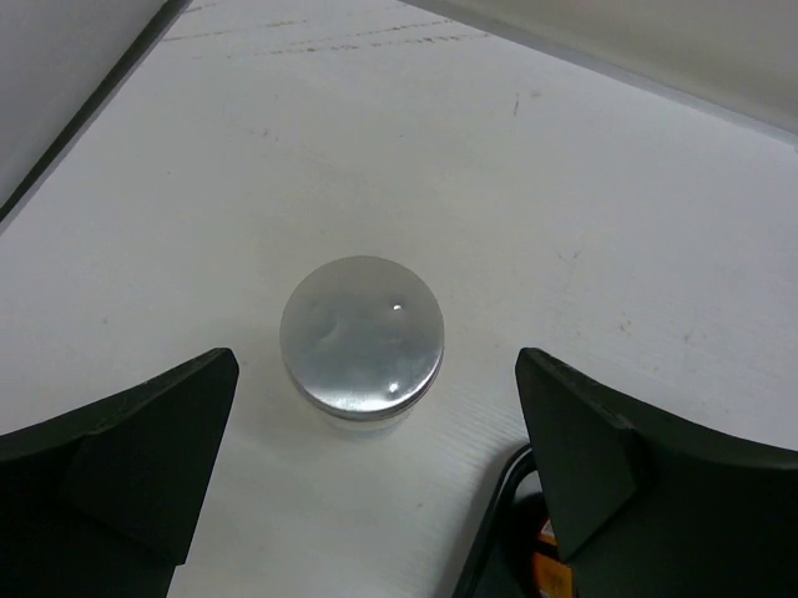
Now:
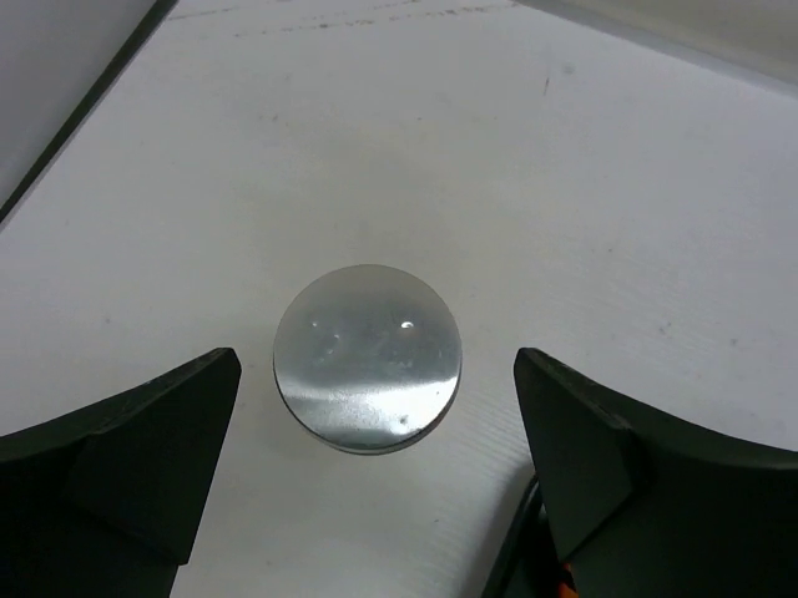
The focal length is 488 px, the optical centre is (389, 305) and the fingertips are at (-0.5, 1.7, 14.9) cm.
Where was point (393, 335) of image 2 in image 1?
[385, 318]
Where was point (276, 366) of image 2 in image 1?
[283, 349]
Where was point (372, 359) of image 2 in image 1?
[368, 339]
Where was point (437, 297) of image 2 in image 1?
[424, 285]
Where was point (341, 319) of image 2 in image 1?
[340, 302]
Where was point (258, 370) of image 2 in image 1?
[252, 368]
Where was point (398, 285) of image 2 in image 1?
[390, 274]
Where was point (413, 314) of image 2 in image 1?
[403, 299]
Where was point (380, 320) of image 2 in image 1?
[375, 303]
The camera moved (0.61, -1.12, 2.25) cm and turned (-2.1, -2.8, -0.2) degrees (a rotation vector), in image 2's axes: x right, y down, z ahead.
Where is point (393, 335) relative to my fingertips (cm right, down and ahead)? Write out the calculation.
Match in image 1: (385, 318)
Lens distortion: small
Corrected for the turn = (385, 318) rotated by (2.1, 2.8, 0.2) degrees = (409, 300)
Shift in y = 300 - 335 = -35 px
Pixels from centre = 300 - 305 = -5 px
Depth = (focal length · move down - pixels from centre · move ahead) / shift = (488 · (-1.12) - (-5) · 2.25) / (-35) = (-546.56 - (-11.25)) / (-35) = -535.31 / (-35) = 15.3 cm
Right of the camera = (x - centre x) · depth / focal length = (393 - 389) · 15.3 / 488 = 0.1 cm
Down from the camera = (y - centre y) · depth / focal length = (335 - 305) · 15.3 / 488 = 0.9 cm
From the fingertips = (right, down, depth) - fingertips = (0.1, 0.9, 15.3) - (-0.5, 1.7, 14.9) = (0.6, -0.8, 0.4) cm
Between the fingers? maybe
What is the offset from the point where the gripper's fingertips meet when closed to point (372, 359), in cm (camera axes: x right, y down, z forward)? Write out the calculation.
Match in image 1: (368, 339)
Lens distortion: small
Corrected for the turn = (368, 339) rotated by (2.1, 2.8, 0.2) degrees = (392, 321)
Shift in y = 321 - 359 = -38 px
Pixels from centre = 321 - 305 = 16 px
Depth = (focal length · move down - pixels from centre · move ahead) / shift = (488 · (-1.12) - 16 · 2.25) / (-38) = (-546.56 - 36) / (-38) = -582.56 / (-38) = 15.3 cm
Right of the camera = (x - centre x) · depth / focal length = (372 - 389) · 15.3 / 488 = -0.5 cm
Down from the camera = (y - centre y) · depth / focal length = (359 - 305) · 15.3 / 488 = 1.7 cm
From the fingertips = (right, down, depth) - fingertips = (-0.5, 1.7, 15.3) - (-0.5, 1.7, 14.9) = (0.0, 0.0, 0.4) cm
Between the fingers? yes
